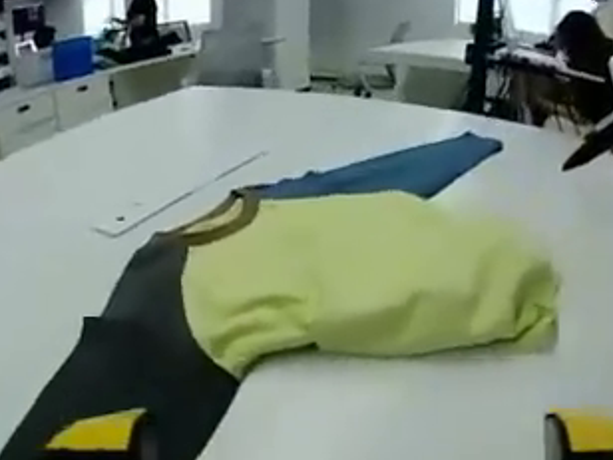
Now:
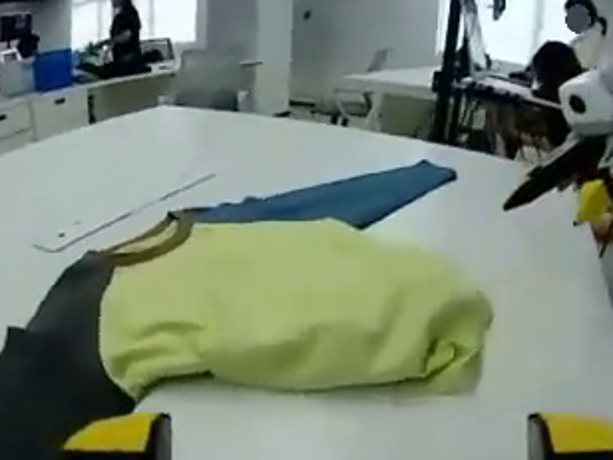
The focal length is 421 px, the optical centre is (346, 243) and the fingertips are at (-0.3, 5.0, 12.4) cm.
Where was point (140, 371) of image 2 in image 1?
[241, 349]
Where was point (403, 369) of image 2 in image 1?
[495, 330]
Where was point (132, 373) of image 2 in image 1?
[232, 352]
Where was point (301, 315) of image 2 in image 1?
[395, 284]
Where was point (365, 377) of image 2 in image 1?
[463, 340]
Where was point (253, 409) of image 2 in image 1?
[357, 377]
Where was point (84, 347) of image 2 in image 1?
[172, 330]
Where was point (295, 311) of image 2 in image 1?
[387, 280]
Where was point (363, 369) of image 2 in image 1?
[462, 331]
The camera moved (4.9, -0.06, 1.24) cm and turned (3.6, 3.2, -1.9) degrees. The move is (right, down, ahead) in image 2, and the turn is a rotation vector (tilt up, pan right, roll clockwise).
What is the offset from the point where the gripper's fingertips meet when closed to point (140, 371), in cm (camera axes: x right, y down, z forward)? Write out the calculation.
Same point in image 1: (241, 349)
Lens distortion: too large to triangulate
Depth by eye ~ 24.7 cm
Right of the camera ~ -13.7 cm
Down from the camera ~ 8.5 cm
From the fingertips = (right, down, depth) - fingertips = (-13.7, 8.5, 24.7) - (-0.3, 5.0, 12.4) = (-13.4, 3.5, 12.3) cm
Would closing now pinch that exact spot? no
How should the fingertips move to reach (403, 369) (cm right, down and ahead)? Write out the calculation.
Same point in image 1: (495, 330)
Lens distortion: too large to triangulate
Depth by eye ~ 26.3 cm
Right of the camera ~ 3.7 cm
Down from the camera ~ 8.2 cm
From the fingertips = (right, down, depth) - fingertips = (3.7, 8.2, 26.3) - (-0.3, 5.0, 12.4) = (4.0, 3.2, 13.9) cm
Would closing now pinch that exact spot? no
